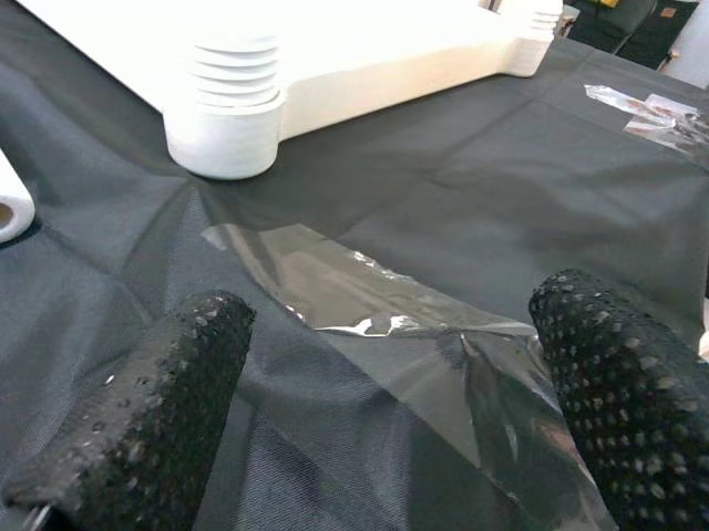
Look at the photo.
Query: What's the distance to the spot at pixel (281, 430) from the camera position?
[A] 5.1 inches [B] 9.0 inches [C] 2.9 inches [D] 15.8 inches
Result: A
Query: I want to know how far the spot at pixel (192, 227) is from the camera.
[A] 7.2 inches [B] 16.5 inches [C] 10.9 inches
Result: A
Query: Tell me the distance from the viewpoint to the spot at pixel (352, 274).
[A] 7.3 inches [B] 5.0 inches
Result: A
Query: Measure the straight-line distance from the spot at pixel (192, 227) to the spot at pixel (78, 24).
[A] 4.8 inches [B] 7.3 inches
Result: B
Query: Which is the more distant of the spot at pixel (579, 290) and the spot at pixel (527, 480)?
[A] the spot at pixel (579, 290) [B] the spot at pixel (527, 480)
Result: B
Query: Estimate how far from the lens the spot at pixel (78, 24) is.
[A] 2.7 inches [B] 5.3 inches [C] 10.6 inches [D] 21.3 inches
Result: C
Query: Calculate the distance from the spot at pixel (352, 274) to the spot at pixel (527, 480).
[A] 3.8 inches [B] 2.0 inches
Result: A
